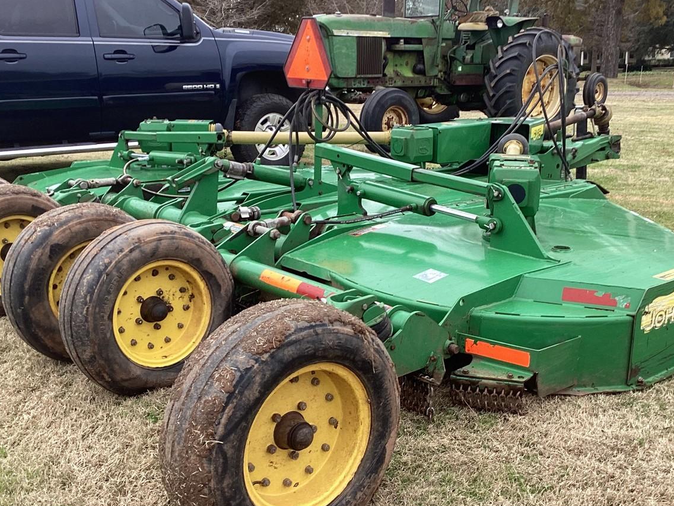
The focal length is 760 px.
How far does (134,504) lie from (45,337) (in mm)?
1207

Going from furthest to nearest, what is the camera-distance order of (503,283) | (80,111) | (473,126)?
(80,111) → (473,126) → (503,283)

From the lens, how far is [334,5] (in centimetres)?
2828

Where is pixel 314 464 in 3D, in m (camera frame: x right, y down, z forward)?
(-0.07, 0.65, 2.32)

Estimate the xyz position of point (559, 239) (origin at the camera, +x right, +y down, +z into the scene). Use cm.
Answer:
(113, -7, 384)

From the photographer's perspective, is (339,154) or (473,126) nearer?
(339,154)

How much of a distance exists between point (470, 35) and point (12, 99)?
6.39 m

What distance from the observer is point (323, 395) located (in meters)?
2.32

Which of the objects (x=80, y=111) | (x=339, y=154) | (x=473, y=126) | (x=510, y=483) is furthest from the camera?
(x=80, y=111)

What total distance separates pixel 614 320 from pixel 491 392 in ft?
1.86

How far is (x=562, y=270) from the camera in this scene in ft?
10.9

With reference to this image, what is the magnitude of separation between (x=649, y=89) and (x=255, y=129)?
912 inches

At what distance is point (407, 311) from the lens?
2.98 meters

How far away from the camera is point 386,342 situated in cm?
261

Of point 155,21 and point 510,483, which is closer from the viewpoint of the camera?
point 510,483

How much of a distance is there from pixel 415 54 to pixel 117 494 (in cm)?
912

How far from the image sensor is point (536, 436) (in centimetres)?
290

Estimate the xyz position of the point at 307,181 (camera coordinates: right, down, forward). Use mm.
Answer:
(-182, -444, 4771)

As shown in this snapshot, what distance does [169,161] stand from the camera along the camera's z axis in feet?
16.3

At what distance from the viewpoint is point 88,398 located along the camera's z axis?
332 cm

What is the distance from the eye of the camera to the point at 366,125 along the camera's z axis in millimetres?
8507

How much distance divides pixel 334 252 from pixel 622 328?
1.39 metres

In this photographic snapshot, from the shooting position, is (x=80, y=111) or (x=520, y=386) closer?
(x=520, y=386)
